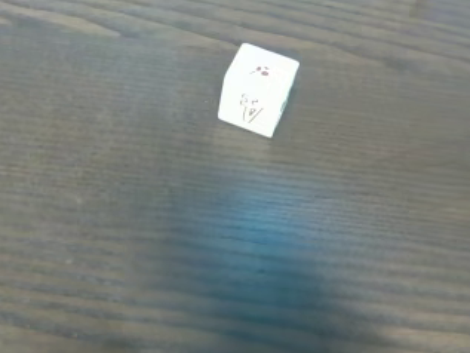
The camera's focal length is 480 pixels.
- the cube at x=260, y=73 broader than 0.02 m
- Yes
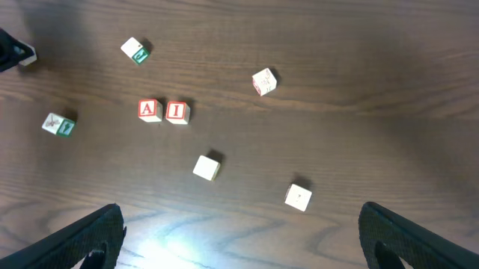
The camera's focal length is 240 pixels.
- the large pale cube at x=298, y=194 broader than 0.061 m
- No
